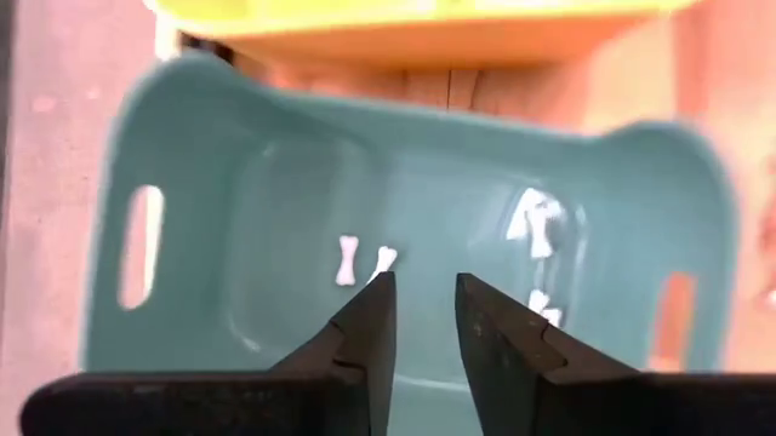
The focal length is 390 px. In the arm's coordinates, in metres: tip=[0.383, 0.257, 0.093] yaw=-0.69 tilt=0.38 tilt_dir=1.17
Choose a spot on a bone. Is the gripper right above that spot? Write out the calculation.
Bone: at (348, 241)
Where the gripper would land: (433, 262)
Gap right in the image ≈ -0.043 m
Gap up in the image ≈ 0.011 m
Image right, in the arm's axes = (cos(yaw), sin(yaw)) = (cos(-0.69), sin(-0.69)) = (0.771, -0.637)
Image up, in the arm's axes = (-sin(yaw), cos(yaw)) = (0.637, 0.771)
Move = gap right × image right + gap up × image up = -0.043 × (0.771, -0.637) + 0.011 × (0.637, 0.771) = (-0.026, 0.036) m
Target = tip + move = (0.383, 0.257) + (-0.026, 0.036) = (0.357, 0.293) m
Distance to move = √((-0.026)² + 0.036²) = 0.044 m
Lined up (within 0.02 m)? 0.044 ≥ 0.02, so no
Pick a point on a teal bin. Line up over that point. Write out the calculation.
Teal bin: at (286, 170)
Where the gripper would land: (433, 262)
Gap right in the image ≈ -0.075 m
Gap up in the image ≈ 0.048 m
Image right, in the arm's axes = (cos(yaw), sin(yaw)) = (cos(-0.69), sin(-0.69)) = (0.771, -0.637)
Image up, in the arm's axes = (-sin(yaw), cos(yaw)) = (0.637, 0.771)
Move = gap right × image right + gap up × image up = -0.075 × (0.771, -0.637) + 0.048 × (0.637, 0.771) = (-0.027, 0.085) m
Target = tip + move = (0.383, 0.257) + (-0.027, 0.085) = (0.356, 0.342) m
Distance to move = √((-0.027)² + 0.085²) = 0.089 m
Already lined up (within 0.02 m)? 0.089 ≥ 0.02, so no
